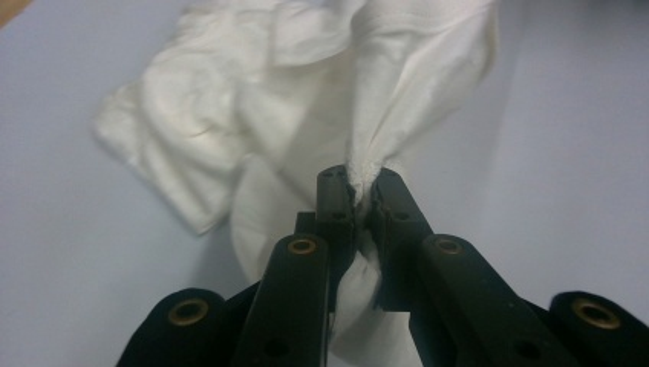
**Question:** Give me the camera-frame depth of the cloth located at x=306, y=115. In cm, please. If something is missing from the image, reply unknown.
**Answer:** roughly 21.0 cm

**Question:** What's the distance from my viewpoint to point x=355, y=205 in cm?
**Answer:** roughly 10.3 cm

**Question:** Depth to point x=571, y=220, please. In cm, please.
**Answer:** roughly 21.0 cm

